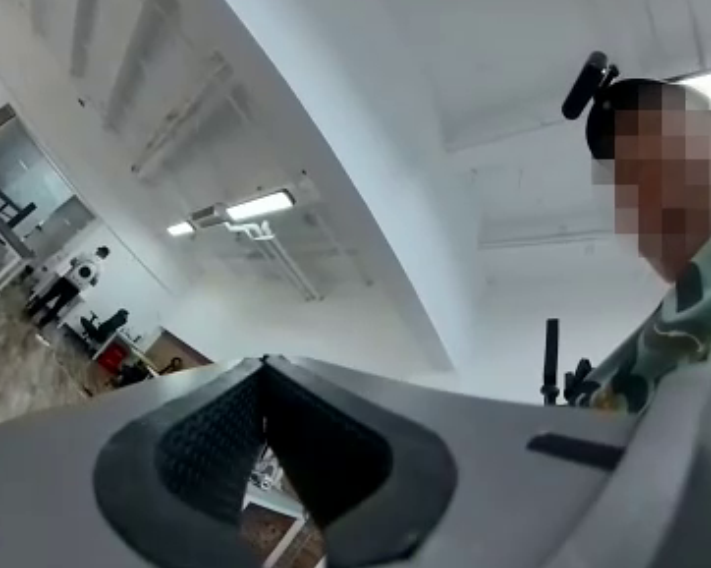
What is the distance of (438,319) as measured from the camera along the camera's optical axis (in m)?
1.999

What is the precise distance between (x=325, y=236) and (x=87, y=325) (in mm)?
4570

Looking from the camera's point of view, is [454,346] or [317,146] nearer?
[317,146]

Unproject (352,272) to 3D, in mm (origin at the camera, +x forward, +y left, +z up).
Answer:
(3596, 32, 135)

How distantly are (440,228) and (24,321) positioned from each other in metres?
4.805

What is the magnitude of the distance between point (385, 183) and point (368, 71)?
0.649m

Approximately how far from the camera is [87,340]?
4043 mm

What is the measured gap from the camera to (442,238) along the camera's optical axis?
80.27 inches

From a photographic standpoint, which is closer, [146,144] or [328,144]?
[328,144]

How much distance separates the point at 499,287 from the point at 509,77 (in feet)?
5.460

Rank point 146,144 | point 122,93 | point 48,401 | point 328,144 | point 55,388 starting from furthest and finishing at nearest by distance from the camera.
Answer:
point 146,144, point 122,93, point 55,388, point 48,401, point 328,144

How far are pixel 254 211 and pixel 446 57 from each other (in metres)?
2.337

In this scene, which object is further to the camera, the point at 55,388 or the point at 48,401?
the point at 55,388

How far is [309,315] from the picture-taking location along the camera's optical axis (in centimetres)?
380.4

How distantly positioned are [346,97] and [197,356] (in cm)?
436.7

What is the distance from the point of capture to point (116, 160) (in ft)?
14.092

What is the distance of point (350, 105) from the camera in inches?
49.95

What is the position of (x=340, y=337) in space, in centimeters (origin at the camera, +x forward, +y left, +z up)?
(336.5, 15.0, -57.8)

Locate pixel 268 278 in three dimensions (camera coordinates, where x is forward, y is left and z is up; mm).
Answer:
(4771, 1404, 66)

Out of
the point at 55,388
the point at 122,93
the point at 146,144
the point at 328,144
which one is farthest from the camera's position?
the point at 146,144

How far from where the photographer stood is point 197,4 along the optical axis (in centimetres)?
71.6

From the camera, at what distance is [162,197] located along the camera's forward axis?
16.414ft

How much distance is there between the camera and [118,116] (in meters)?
3.618
